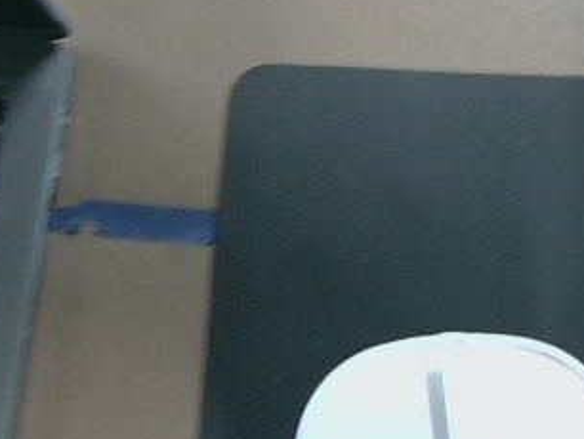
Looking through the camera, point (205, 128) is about 0.248 m away.
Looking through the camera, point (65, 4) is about 0.257 m away.
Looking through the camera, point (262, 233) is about 0.241 m away.
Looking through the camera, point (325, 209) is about 0.241 m away.
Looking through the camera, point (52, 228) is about 0.248 m away.
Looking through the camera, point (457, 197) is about 0.237 m away.
